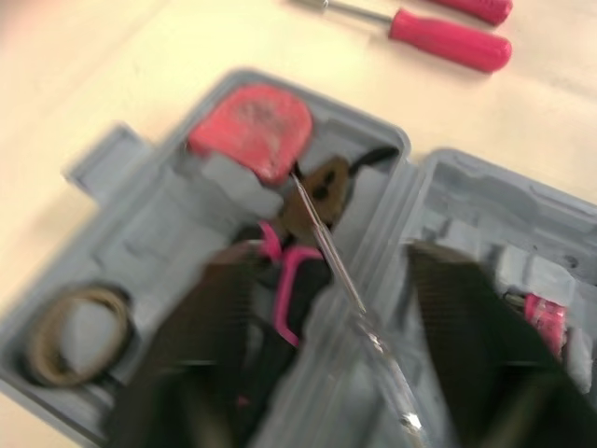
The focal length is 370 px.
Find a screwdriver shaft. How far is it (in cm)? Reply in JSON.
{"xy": [342, 273], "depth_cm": 16.7}
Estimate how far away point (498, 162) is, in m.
0.225
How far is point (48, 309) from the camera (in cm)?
15.7
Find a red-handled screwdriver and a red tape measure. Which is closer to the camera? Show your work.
Red-handled screwdriver: at (447, 42), depth ≈ 26.2 cm
Red tape measure: at (252, 126), depth ≈ 19.9 cm
Comparison: 19.9 < 26.2
Answer: red tape measure
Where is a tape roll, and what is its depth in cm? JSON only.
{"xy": [79, 331], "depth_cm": 15.4}
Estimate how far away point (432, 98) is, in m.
0.249
